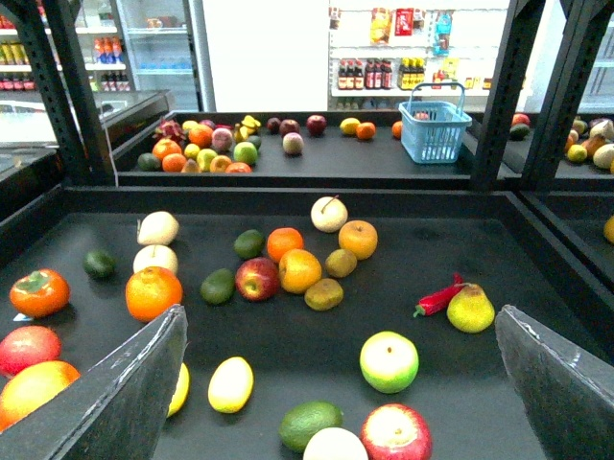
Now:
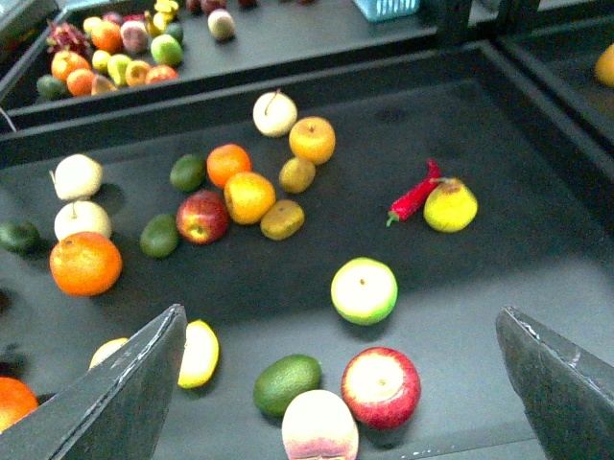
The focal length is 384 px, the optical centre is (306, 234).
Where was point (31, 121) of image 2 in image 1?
[129, 182]
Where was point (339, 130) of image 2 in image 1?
[380, 237]
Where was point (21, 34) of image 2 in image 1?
[136, 123]
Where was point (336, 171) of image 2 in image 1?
[373, 268]
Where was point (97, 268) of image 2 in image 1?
[165, 297]
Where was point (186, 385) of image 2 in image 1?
[217, 408]
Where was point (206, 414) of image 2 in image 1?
[231, 440]
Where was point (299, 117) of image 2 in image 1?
[349, 220]
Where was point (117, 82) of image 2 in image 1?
[202, 168]
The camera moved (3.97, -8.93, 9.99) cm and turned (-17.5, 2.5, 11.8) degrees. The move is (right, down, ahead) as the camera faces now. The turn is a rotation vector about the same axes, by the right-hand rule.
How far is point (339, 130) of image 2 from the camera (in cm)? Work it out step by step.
Same point in image 1: (380, 237)
Lens distortion: small
Without the rotation = (380, 237) rotated by (17.5, -2.5, -11.8) degrees = (353, 103)
Parallax in y = 103 - 130 = -27 px
Pixels from centre = 103 - 234 = -131 px
Depth = (focal length * move down - pixels from centre * move ahead) / parallax = (384 * (-8.93) - (-131) * 9.99) / (-27) = (-3429.12 - (-1308.69)) / (-27) = -2120.43 / (-27) = 78.5 cm
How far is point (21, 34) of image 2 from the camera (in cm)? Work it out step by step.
Same point in image 1: (136, 123)
Lens distortion: small
Without the rotation = (136, 123) rotated by (17.5, -2.5, -11.8) degrees = (55, 23)
Parallax in x = 55 - 21 = 34 px
Pixels from centre = 55 - 306 = -251 px
Depth = (focal length * move right - pixels from centre * move ahead) / parallax = (384 * 3.97 - (-251) * 9.99) / 34 = (1524.48 - (-2507.49)) / 34 = 4031.97 / 34 = 118.6 cm
